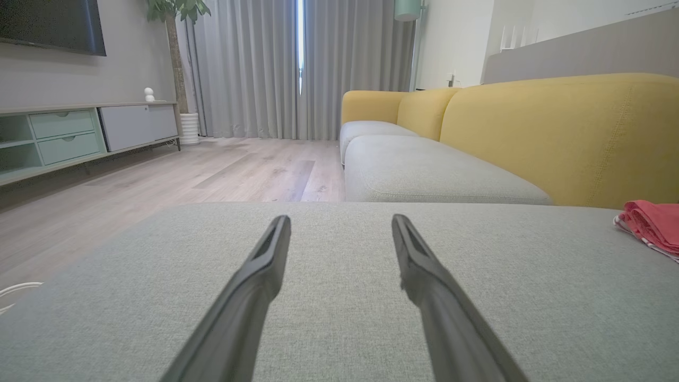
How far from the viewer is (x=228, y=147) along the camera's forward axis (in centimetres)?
301.3

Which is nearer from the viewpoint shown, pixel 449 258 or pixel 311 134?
pixel 449 258

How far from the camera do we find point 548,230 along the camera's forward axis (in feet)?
1.269

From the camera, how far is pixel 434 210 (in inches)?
18.17

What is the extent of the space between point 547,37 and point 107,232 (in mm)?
2554

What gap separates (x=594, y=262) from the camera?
1.012ft

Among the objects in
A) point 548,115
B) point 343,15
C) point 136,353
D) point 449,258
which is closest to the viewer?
point 136,353

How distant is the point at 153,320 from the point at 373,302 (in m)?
0.200

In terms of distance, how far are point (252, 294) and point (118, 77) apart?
3.168m

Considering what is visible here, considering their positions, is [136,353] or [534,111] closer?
[136,353]

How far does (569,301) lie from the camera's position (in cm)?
25.0

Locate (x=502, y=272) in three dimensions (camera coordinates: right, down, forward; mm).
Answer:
(184, 80, 287)

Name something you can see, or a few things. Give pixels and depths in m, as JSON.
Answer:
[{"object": "TV cabinet", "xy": [79, 132], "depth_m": 1.600}, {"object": "potted plant", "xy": [178, 58], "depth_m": 2.813}]

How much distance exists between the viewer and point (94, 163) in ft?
6.868

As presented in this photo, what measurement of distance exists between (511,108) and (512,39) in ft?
3.265

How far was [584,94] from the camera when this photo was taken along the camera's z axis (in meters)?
0.687

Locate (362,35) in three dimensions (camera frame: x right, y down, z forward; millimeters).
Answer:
(289, -2149, 3284)

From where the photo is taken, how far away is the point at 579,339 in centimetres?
21.2
